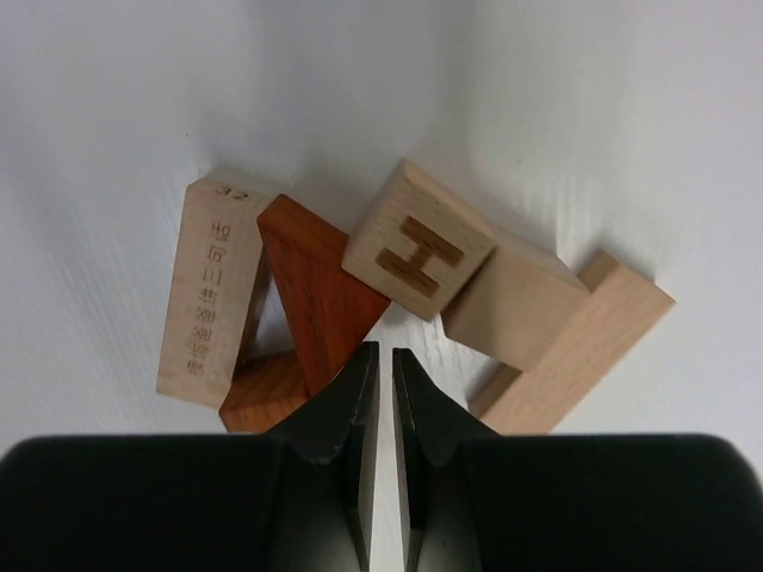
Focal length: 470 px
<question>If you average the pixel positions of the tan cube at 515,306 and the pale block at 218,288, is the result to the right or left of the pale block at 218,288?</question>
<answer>right</answer>
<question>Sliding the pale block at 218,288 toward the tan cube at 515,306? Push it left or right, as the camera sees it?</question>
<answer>right</answer>
